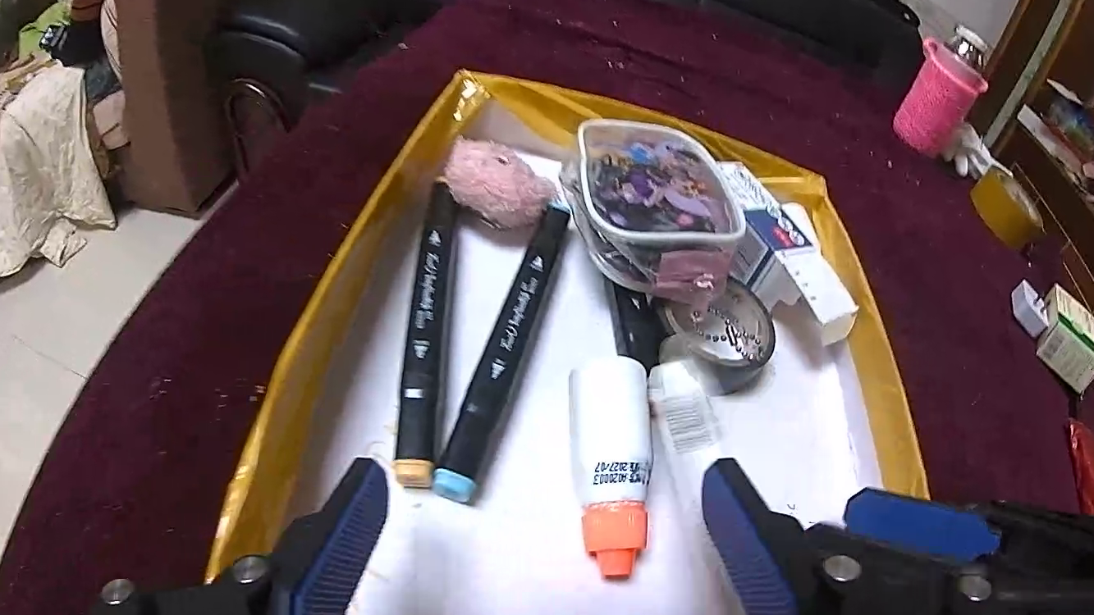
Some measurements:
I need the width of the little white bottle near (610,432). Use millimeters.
25 millimeters

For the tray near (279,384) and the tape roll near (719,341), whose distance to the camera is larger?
the tape roll

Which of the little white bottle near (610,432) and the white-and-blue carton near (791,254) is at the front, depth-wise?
the little white bottle

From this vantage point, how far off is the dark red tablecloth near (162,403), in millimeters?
146 millimeters

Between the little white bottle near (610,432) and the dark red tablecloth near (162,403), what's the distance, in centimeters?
16.1 centimeters

